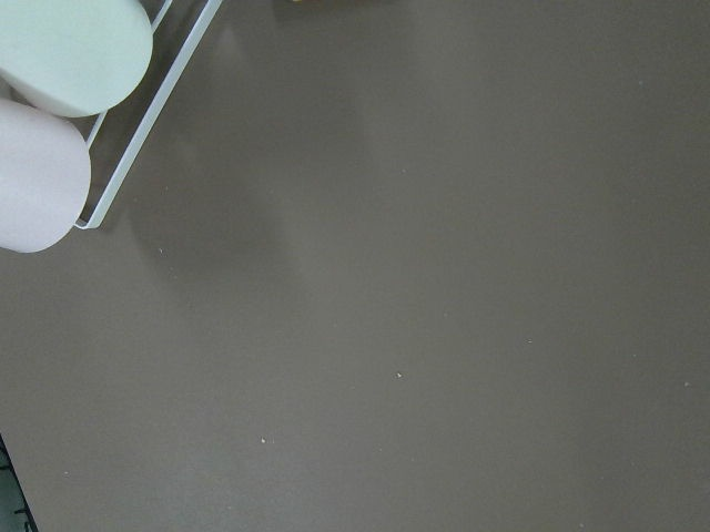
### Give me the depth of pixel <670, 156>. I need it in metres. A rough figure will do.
~0.33 metres

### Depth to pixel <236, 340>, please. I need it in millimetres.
~362 millimetres

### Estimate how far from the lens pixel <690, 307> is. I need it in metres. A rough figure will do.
~0.34 metres

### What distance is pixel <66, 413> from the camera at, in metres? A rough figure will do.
~0.38 metres

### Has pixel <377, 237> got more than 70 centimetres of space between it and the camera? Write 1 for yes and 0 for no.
0

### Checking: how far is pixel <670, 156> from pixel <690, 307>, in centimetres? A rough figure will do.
~10 centimetres

